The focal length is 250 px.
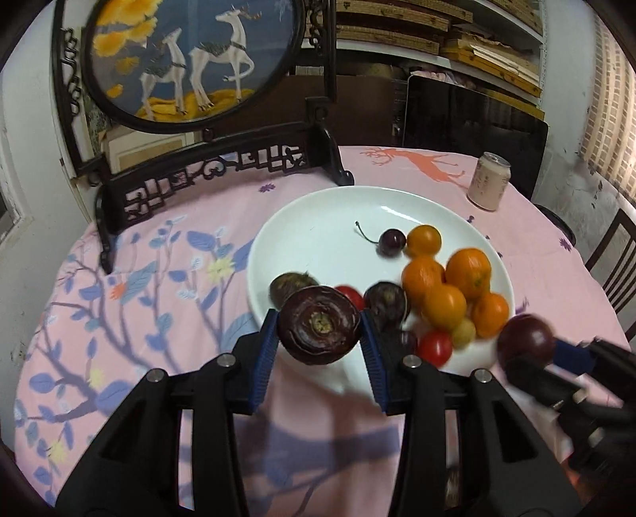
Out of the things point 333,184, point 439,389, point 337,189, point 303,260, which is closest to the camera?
point 439,389

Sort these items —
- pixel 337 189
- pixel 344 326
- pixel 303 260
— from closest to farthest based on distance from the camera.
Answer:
pixel 344 326 < pixel 303 260 < pixel 337 189

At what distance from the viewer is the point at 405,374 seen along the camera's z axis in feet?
0.237

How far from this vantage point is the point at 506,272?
19.8cm

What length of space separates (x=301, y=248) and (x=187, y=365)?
15.9 cm

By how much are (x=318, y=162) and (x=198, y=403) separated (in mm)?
395

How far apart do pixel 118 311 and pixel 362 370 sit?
252mm

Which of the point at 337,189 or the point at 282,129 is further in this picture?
the point at 282,129

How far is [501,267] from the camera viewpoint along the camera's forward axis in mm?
204

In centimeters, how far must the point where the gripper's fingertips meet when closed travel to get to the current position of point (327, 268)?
11.1

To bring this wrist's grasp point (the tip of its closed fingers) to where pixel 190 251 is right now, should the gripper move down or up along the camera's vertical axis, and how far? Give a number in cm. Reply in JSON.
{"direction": "up", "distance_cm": 3.5}

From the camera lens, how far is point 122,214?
275mm

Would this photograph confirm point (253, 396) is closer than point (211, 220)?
Yes

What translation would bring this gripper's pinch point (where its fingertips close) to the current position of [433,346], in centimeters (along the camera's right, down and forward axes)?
(8.2, 3.2, 1.9)

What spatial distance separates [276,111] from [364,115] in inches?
15.14

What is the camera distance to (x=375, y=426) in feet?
0.447

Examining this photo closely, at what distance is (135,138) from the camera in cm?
82.5

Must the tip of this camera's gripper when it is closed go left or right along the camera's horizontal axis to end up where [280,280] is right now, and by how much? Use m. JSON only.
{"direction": "left", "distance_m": 0.029}

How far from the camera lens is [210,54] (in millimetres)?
211

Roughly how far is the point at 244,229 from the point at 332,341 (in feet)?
0.710

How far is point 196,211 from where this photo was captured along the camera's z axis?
318mm

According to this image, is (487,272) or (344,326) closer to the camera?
(344,326)

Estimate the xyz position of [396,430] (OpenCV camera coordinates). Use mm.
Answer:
(56, 127, 132)

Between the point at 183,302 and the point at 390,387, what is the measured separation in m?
0.210

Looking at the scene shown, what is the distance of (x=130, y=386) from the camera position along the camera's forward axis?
0.140 m

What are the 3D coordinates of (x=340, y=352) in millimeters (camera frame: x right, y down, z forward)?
(11, 47, 106)

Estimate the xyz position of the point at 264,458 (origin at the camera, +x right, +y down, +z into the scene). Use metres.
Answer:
(-0.036, 0.138, 0.117)
